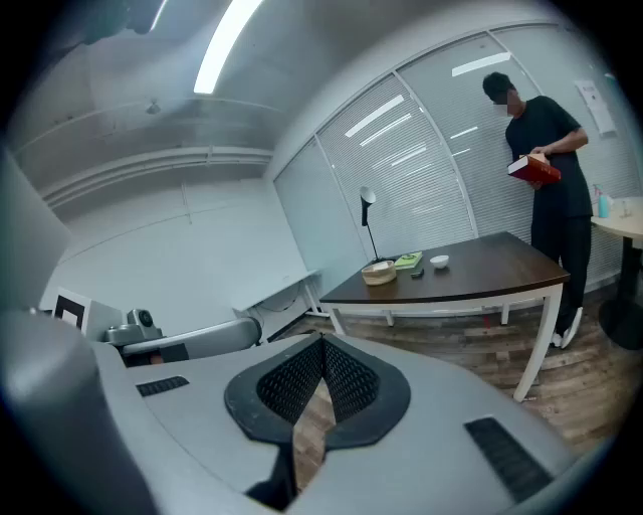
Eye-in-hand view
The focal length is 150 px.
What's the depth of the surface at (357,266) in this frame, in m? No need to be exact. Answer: 1.76 m.
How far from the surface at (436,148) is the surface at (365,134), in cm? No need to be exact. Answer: 67 cm.
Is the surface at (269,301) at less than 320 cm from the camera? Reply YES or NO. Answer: YES.
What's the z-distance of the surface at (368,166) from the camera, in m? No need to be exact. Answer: 1.30 m.
